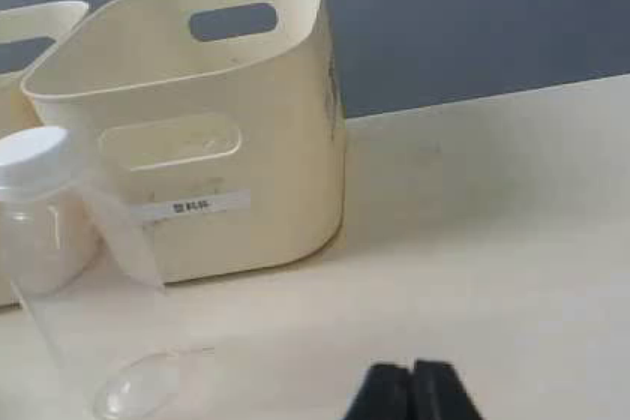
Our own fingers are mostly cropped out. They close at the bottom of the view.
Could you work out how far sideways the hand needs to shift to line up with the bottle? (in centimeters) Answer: Left 15.1cm.
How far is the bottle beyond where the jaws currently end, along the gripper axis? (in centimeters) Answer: About 21.1cm.
